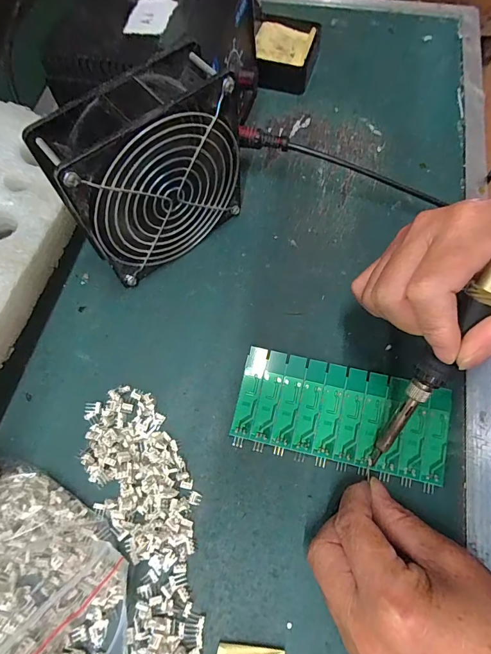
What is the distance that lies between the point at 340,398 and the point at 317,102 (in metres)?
0.293

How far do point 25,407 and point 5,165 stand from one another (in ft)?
0.564

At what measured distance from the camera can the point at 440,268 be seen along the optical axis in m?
0.174

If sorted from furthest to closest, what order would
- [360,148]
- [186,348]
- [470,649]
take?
[360,148] → [186,348] → [470,649]

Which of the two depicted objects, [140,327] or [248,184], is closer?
[140,327]

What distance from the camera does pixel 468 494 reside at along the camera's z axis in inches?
9.38

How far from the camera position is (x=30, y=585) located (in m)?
0.216

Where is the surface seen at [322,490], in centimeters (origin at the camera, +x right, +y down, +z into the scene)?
(5.0, 10.7, 24.0)

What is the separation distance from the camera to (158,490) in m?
0.231

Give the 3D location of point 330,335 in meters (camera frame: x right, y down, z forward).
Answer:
(0.064, 0.007, 0.284)

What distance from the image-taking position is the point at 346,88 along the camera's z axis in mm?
382

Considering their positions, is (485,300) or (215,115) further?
(215,115)

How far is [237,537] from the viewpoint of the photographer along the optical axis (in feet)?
0.753

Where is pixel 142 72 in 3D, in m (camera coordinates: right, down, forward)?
(-0.059, -0.145, 0.222)

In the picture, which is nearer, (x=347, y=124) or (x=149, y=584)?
(x=149, y=584)

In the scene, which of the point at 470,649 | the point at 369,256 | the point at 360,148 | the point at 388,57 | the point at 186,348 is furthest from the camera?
the point at 388,57

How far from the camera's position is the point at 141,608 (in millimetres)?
210

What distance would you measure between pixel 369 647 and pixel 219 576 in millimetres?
94

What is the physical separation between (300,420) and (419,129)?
0.977 ft

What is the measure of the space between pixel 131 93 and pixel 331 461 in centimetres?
25.2

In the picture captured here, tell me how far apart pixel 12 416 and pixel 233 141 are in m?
0.244

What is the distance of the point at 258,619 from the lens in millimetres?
212

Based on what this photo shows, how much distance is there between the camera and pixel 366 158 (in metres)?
0.351
